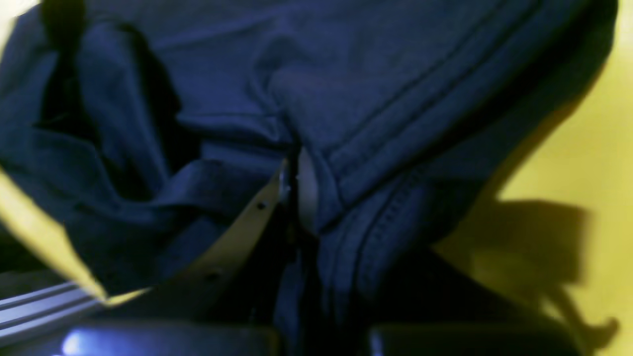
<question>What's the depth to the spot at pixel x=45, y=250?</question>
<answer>Depth: 0.261 metres.</answer>
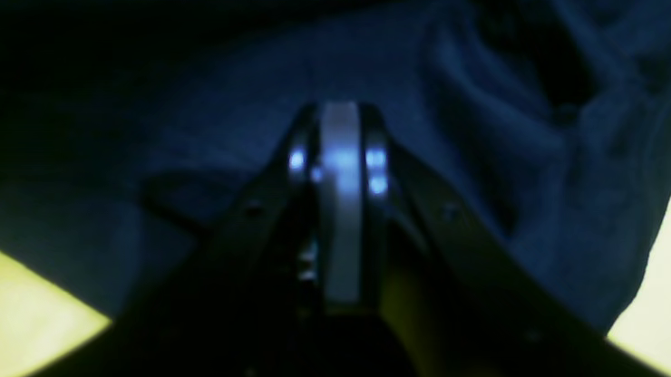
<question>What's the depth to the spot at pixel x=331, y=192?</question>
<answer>Depth: 0.091 metres.</answer>
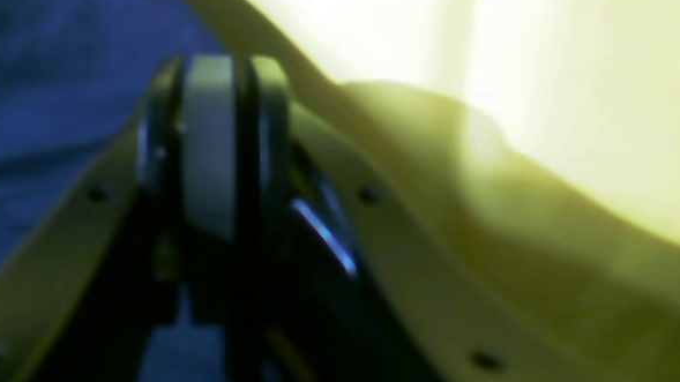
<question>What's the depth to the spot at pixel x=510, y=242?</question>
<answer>Depth: 0.140 metres.</answer>
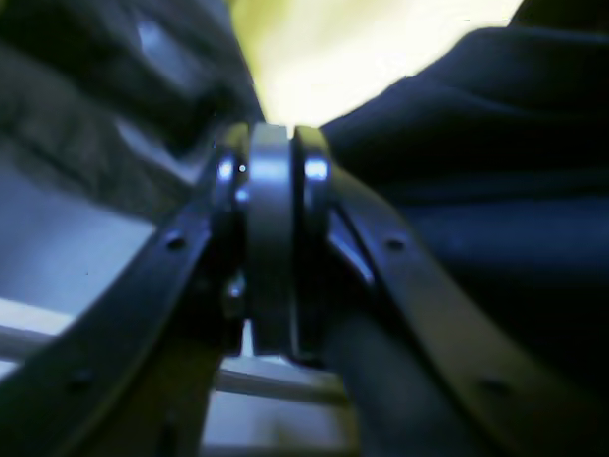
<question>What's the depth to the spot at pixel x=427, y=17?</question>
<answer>Depth: 0.272 metres.</answer>
